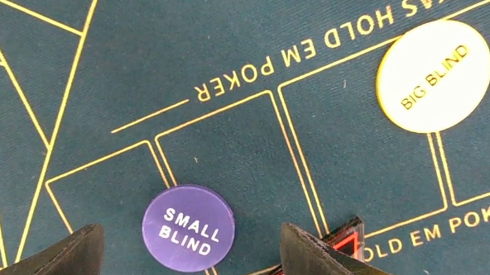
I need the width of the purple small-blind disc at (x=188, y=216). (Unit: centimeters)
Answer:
4.7 centimeters
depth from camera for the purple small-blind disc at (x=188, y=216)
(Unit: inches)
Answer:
7.2 inches
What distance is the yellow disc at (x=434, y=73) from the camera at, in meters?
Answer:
0.159 meters
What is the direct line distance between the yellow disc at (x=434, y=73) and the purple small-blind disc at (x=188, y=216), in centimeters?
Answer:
13.1 centimeters
